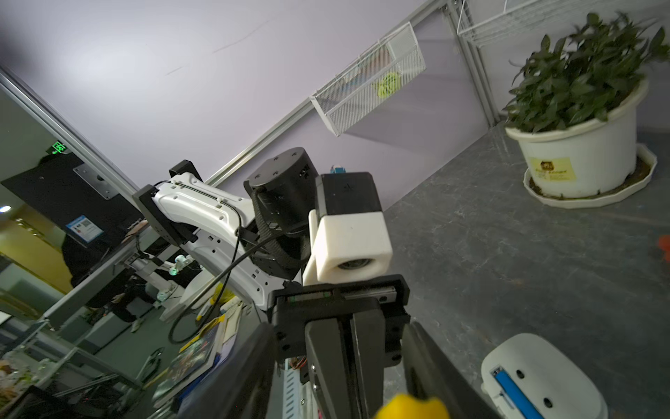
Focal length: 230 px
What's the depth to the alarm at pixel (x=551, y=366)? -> 0.275 metres
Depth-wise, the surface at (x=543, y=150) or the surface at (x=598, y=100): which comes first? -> the surface at (x=598, y=100)
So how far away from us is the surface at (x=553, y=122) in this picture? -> 0.357 metres
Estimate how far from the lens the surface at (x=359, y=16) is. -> 0.615 metres
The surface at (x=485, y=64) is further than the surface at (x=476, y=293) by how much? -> 0.305 metres
